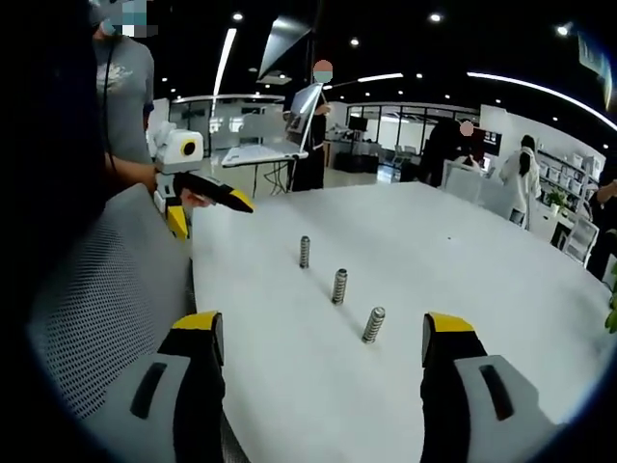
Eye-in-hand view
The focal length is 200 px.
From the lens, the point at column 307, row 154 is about 23.5 in away.
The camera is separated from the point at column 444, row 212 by 27.2 in.
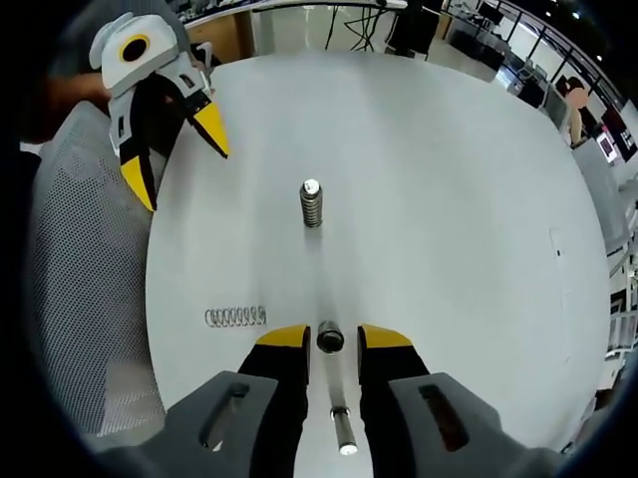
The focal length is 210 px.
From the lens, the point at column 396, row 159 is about 8.5 in away.
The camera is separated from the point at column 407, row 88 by 11.0 in.
